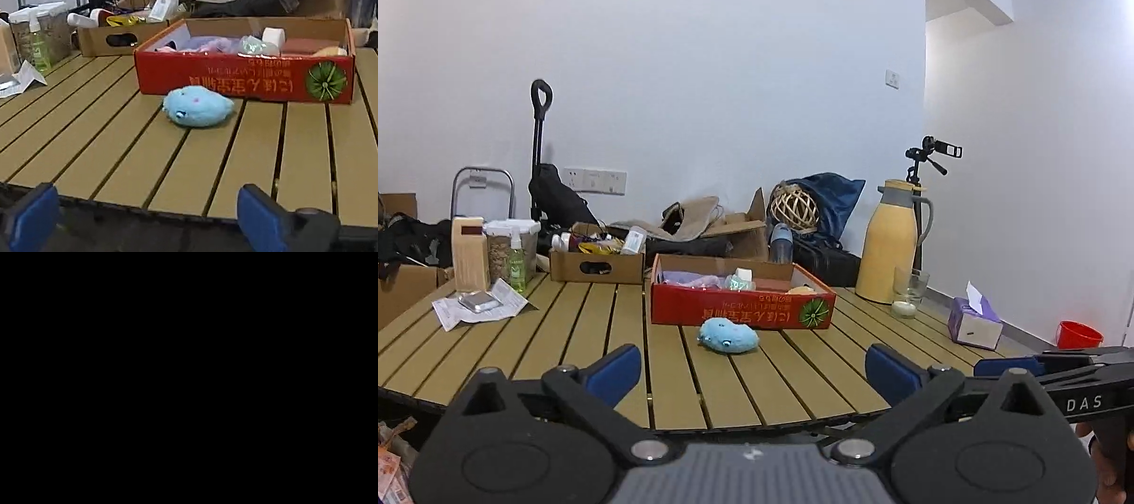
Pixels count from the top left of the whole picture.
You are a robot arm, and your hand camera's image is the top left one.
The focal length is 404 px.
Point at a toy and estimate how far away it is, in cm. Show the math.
Location: (197, 106)
Opposite edges: (162, 107), (234, 107)
Size in pixels = 234 − 162 = 72 px
True size ≈ 9.2 cm
Distance = focal length × true size / size in pixels = 404 × 9.2 / 72 = 51.6 cm
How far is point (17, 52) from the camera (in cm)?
86.5
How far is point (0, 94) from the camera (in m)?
0.736
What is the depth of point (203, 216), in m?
0.347
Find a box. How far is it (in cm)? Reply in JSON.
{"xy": [246, 77], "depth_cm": 54.8}
